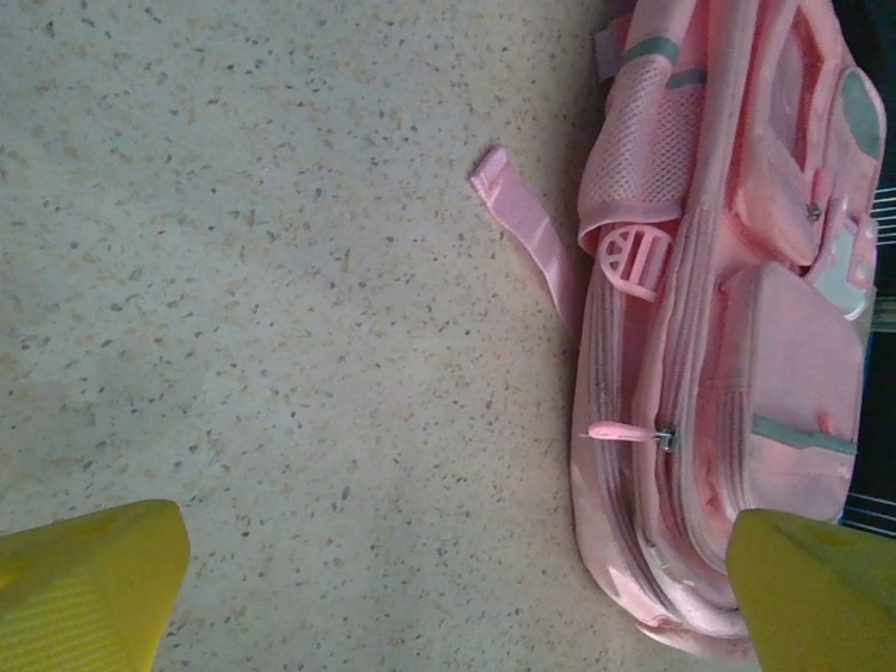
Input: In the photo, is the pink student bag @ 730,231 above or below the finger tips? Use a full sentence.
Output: The pink student bag @ 730,231 appears above the finger tips in the photo.
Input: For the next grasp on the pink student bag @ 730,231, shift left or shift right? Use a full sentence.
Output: To reach the pink student bag, the hand has to go right.
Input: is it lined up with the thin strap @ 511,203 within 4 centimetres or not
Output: yes
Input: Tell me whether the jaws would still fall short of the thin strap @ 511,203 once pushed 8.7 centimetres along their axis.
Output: yes
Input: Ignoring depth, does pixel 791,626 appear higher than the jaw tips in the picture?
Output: No.
